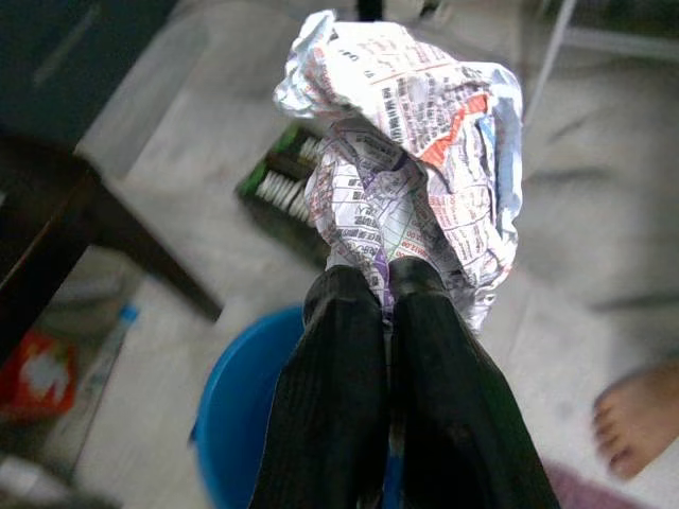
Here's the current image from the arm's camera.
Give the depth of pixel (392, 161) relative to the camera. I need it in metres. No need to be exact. 0.11
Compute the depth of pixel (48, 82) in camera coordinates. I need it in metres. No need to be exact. 0.84
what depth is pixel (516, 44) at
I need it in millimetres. 957
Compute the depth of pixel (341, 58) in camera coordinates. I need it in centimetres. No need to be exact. 9
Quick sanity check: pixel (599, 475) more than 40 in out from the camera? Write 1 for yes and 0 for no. 0
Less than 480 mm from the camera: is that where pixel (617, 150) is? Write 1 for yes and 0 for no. 0
